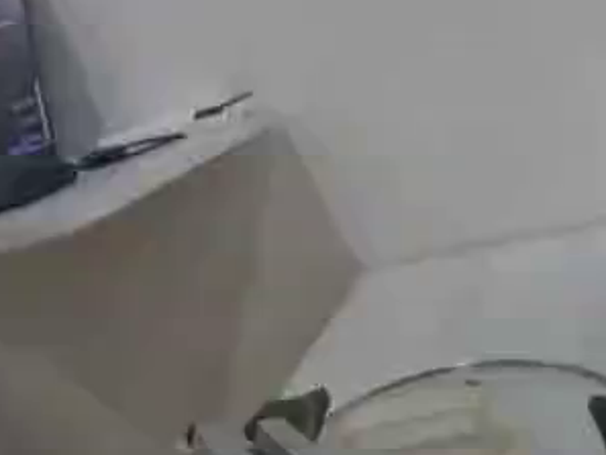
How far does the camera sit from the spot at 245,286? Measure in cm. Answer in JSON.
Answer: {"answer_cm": 88.1}
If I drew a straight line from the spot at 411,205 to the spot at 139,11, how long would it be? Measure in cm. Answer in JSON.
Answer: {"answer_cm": 38.0}
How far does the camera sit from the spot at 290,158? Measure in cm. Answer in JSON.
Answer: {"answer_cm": 80.2}
